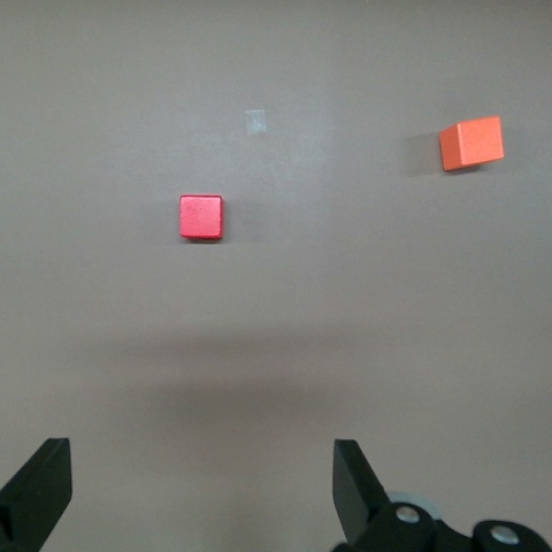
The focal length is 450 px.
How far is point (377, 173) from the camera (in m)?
0.56
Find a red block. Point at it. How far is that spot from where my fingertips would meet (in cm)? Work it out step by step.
Where the fingertips would meet: at (203, 449), depth ≈ 16.4 cm
Red block: at (200, 212), depth ≈ 51.7 cm
Ahead = object depth - fingertip depth = 51.7 - 16.4 = 35.3 cm
Right of the fingertips ≈ -2.5 cm
Down from the fingertips ≈ -14.2 cm
Straight-line distance = sqrt(ahead^2 + right^2 + down^2) = sqrt(35.3^2 + (-2.5)^2 + (-14.2)^2) = 38.1 cm
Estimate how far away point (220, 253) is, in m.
0.57
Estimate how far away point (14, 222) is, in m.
0.57
